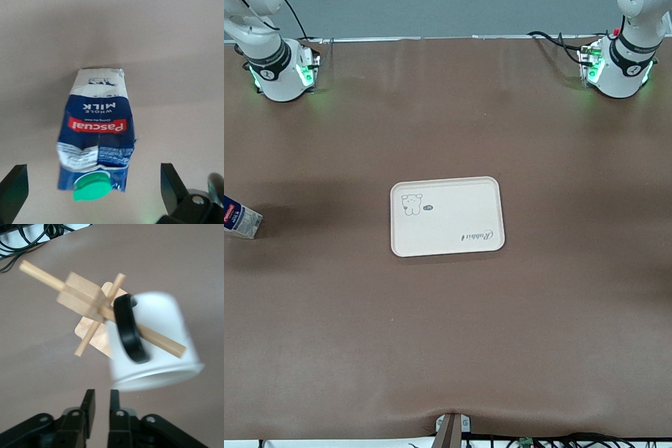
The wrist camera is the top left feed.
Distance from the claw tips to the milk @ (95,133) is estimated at 32mm.
